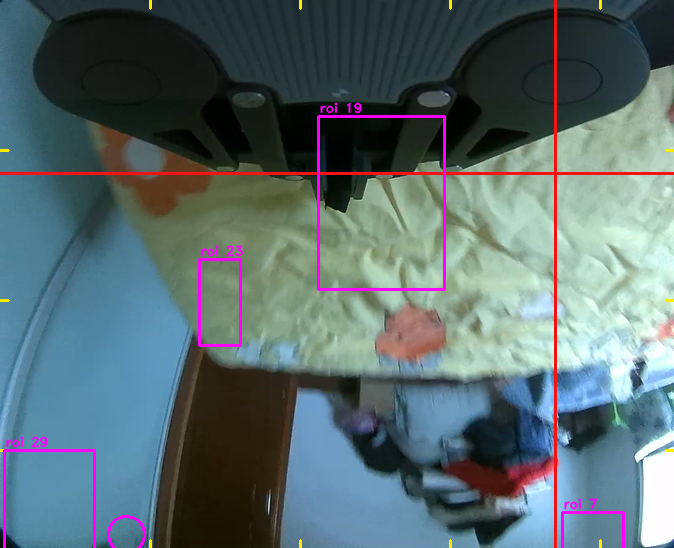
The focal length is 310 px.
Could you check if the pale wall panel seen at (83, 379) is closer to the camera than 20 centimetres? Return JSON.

{"answer": false}

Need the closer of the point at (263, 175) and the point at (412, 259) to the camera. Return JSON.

{"answer": "point at (263, 175)"}

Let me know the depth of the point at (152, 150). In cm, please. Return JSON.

{"answer_cm": 17}

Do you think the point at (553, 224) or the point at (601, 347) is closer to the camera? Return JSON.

{"answer": "point at (553, 224)"}

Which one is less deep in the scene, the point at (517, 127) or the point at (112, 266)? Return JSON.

{"answer": "point at (517, 127)"}

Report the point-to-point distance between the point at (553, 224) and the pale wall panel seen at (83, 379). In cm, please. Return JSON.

{"answer_cm": 85}

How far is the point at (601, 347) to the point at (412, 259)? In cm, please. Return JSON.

{"answer_cm": 46}

